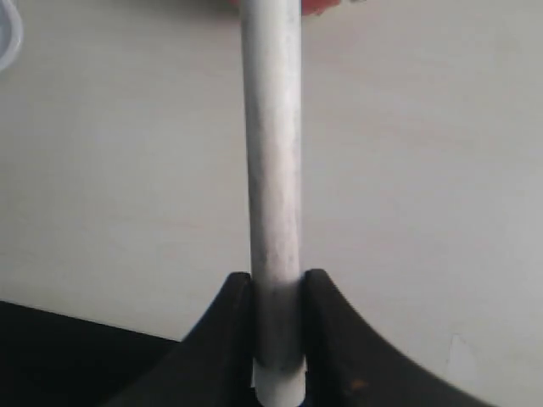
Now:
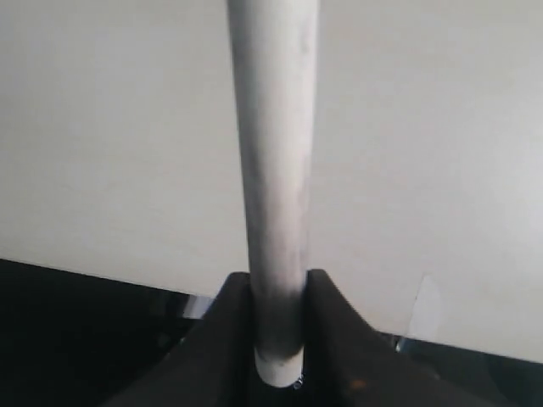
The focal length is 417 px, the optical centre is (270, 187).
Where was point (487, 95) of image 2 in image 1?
[486, 159]
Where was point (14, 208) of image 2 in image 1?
[77, 266]
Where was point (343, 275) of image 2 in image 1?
hidden
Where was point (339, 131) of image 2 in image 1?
[355, 193]
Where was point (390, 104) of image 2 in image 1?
[399, 169]
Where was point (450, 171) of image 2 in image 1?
[462, 228]
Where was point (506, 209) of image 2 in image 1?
[523, 264]
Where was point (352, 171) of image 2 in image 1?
[370, 229]
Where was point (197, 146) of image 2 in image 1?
[232, 209]
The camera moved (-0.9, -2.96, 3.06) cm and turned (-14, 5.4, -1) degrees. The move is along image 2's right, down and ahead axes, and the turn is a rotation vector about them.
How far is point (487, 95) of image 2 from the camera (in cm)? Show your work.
Same point in image 1: (486, 159)
Lens distortion: small
Without the rotation = (486, 159) rotated by (14, -5.4, 1) degrees = (448, 60)
Disparity in x = 448 - 487 = -39 px
Pixels from centre = 448 - 270 = 178 px
Depth = (focal length · move right - pixels from centre · move ahead) / disparity = (417 · (-0.9) - 178 · 3.06) / (-39) = (-375.3 - 544.68) / (-39) = -919.98 / (-39) = 23.6 cm
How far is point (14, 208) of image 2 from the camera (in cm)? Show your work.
Same point in image 1: (77, 266)
Lens distortion: small
Without the rotation = (77, 266) rotated by (14, -5.4, 1) degrees = (30, 161)
Disparity in y = 161 - 208 = -47 px
Pixels from centre = 161 - 187 = -26 px
Depth = (focal length · move down - pixels from centre · move ahead) / disparity = (417 · (-2.96) - (-26) · 3.06) / (-47) = (-1234.32 - (-79.56)) / (-47) = -1154.76 / (-47) = 24.6 cm
